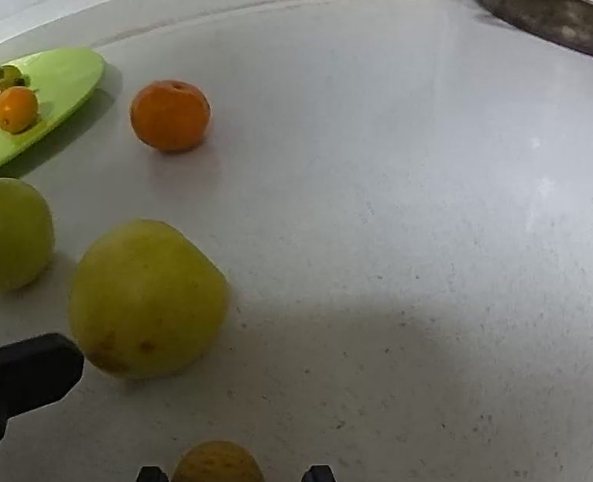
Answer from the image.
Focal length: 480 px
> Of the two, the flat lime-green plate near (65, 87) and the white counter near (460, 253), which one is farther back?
The flat lime-green plate
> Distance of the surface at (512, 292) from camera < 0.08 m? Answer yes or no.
No
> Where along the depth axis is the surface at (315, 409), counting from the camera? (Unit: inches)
5.7 in
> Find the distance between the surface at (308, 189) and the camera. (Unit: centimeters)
22.3 cm
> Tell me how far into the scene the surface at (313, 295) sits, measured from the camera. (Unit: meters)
0.178 m
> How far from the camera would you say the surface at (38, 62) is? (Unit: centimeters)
36.1 cm
